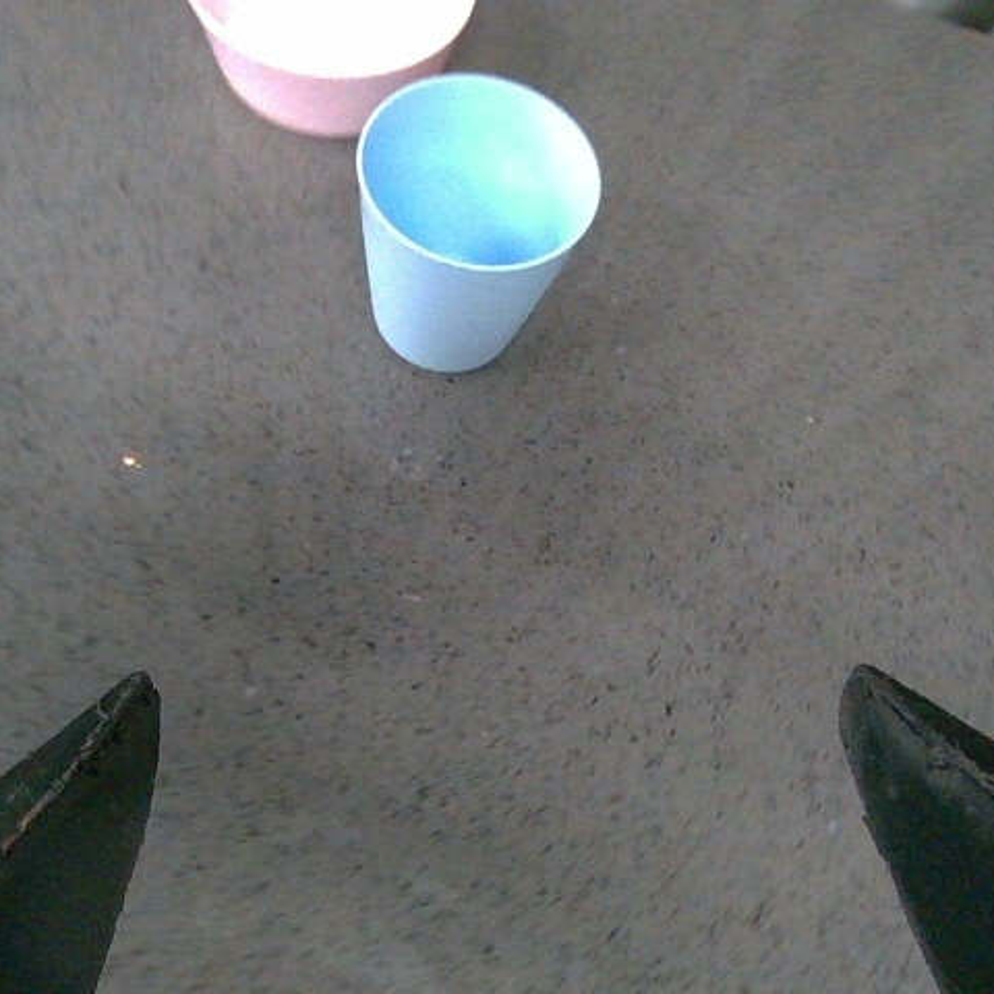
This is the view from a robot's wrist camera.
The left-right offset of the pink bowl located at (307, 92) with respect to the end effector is six centimetres left.
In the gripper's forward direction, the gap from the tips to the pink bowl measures twenty-nine centimetres.
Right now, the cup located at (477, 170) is twenty-four centimetres from the gripper tips.
